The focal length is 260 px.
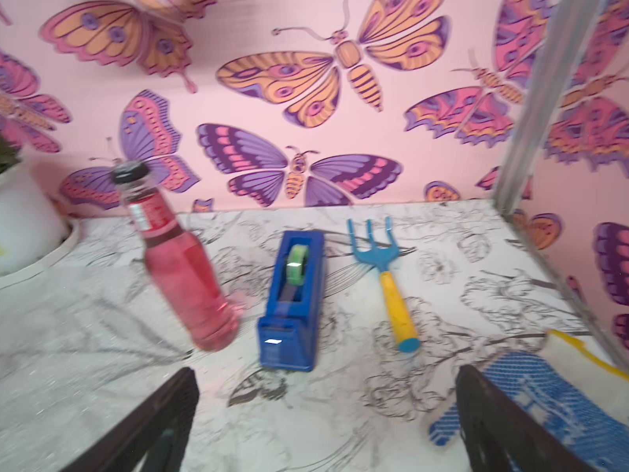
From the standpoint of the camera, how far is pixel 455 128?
0.446m

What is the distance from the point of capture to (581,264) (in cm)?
35.2

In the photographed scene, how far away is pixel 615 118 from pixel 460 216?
0.690ft

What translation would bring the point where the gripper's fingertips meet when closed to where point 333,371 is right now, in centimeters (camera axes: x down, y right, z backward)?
(8.8, 1.6, -19.3)

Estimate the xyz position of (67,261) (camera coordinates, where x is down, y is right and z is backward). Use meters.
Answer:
(0.040, -0.424, -0.474)

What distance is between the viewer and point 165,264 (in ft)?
0.791

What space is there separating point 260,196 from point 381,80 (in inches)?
11.79

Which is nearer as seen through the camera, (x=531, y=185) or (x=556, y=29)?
(x=556, y=29)

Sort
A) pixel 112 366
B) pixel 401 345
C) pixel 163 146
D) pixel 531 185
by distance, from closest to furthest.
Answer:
pixel 401 345
pixel 112 366
pixel 531 185
pixel 163 146

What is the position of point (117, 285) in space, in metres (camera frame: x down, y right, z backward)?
(0.071, -0.300, -0.419)

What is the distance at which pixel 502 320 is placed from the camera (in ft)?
1.005

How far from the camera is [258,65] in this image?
41.7cm

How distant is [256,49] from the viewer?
15.97 inches

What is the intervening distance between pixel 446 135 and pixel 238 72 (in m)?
0.363

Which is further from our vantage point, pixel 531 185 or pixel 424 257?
pixel 531 185

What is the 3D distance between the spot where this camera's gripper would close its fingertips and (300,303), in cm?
19.7

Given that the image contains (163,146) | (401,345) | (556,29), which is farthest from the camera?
(163,146)

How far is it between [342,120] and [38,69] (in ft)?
1.636

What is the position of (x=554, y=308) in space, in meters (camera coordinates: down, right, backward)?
(0.082, 0.290, -0.309)

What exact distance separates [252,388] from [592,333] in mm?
374

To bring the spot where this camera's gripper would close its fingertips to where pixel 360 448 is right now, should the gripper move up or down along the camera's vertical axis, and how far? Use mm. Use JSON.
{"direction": "down", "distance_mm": 128}

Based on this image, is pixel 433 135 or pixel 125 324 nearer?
pixel 125 324

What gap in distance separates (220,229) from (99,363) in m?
0.245

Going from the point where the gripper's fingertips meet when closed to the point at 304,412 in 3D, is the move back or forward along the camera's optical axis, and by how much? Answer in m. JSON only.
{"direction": "forward", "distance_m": 0.169}

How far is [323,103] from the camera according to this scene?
44.1cm

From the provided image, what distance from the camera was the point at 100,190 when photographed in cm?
56.9

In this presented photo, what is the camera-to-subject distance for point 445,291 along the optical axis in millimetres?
345
